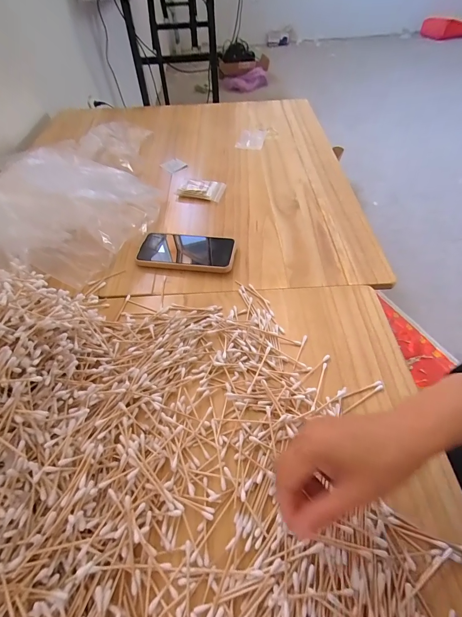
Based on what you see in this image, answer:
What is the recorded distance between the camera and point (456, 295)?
116.5cm

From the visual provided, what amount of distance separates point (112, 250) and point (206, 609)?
48.2cm

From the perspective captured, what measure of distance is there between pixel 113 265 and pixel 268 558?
460 mm

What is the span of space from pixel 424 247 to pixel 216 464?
1.430m

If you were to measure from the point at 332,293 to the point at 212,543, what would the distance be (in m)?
0.354

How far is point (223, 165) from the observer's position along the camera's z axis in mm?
738

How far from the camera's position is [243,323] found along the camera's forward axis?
43.3cm

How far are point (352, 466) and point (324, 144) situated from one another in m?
0.833

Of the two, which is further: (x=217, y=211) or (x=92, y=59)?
(x=92, y=59)

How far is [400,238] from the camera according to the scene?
138.7 cm

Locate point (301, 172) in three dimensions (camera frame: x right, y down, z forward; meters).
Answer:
(0.162, -0.312, 0.711)

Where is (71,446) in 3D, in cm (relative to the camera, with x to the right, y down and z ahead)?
(-16.0, 13.8, 30.9)

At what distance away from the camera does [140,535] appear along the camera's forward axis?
26.5cm

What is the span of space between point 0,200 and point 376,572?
70.4 cm

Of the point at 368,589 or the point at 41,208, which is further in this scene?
the point at 41,208

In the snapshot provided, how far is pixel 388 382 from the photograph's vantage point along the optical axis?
38.0 cm

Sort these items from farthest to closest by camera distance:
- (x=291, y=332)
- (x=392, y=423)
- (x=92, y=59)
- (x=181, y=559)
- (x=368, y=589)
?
1. (x=92, y=59)
2. (x=291, y=332)
3. (x=181, y=559)
4. (x=368, y=589)
5. (x=392, y=423)

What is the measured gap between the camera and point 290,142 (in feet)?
2.699

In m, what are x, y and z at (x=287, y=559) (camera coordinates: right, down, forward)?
(0.050, 0.220, 0.271)

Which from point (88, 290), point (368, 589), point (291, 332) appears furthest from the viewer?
point (88, 290)

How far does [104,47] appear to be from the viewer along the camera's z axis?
1.471 m

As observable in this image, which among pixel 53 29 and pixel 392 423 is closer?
pixel 392 423

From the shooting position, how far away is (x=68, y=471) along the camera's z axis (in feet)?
0.952
